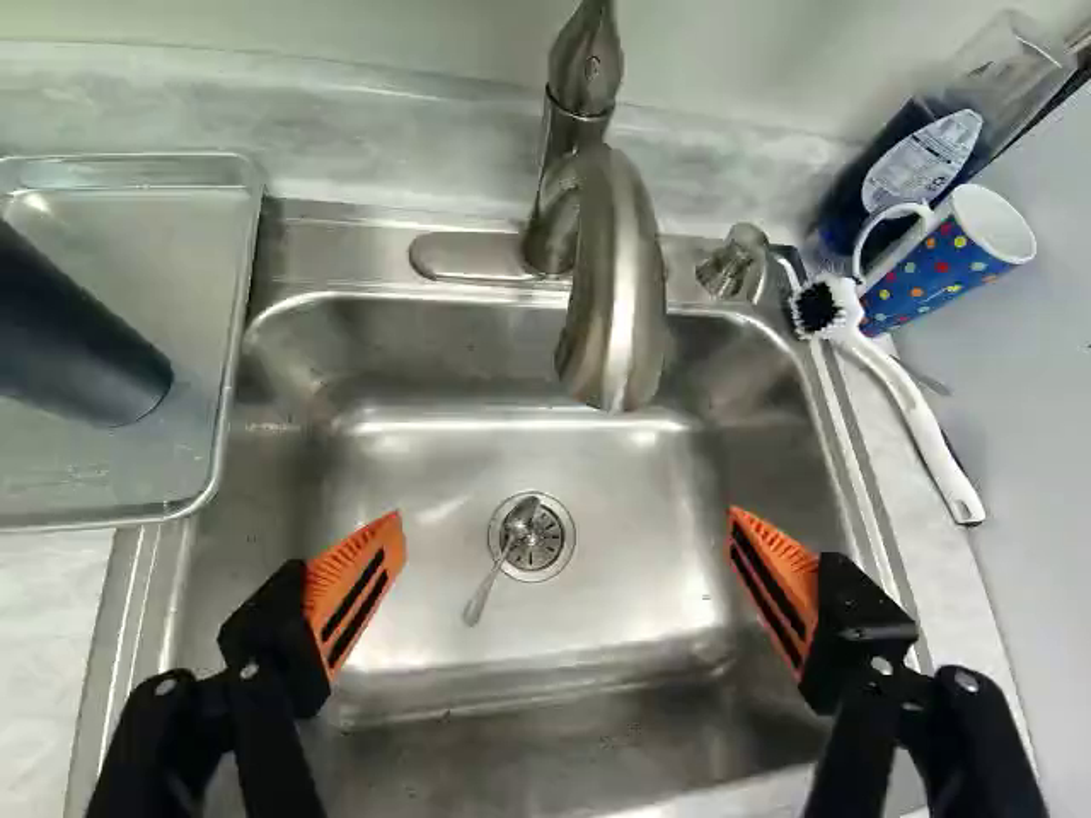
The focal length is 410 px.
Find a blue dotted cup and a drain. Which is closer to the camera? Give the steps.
Blue dotted cup: at (964, 242), depth ≈ 33.6 cm
Drain: at (536, 561), depth ≈ 52.3 cm
Depths: 33.6 < 52.3
Closer: blue dotted cup
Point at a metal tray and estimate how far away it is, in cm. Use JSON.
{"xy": [154, 230], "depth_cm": 34.6}
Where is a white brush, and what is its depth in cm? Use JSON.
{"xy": [827, 311], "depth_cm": 40.8}
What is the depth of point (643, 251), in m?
0.171
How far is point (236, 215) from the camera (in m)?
0.360
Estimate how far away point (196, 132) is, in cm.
33.5
